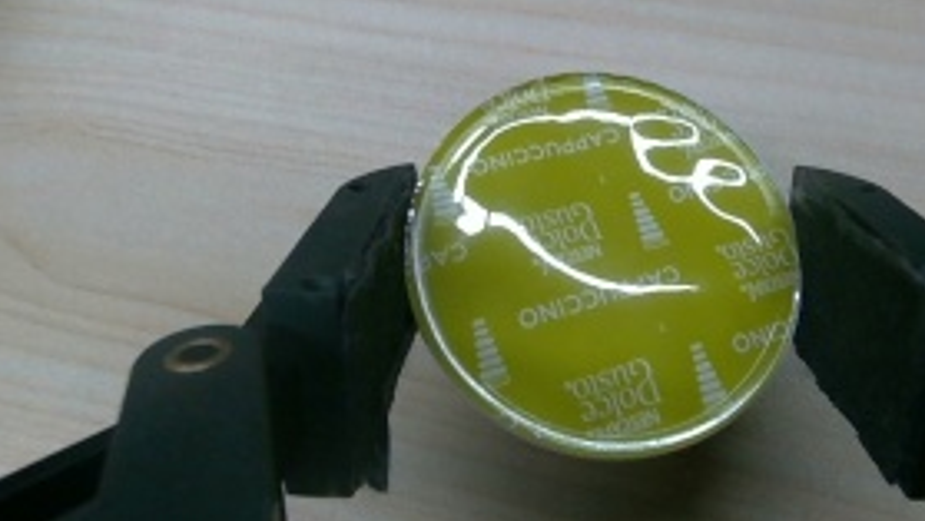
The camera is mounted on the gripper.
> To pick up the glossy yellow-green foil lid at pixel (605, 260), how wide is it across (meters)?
Around 0.046 m, I'd say.
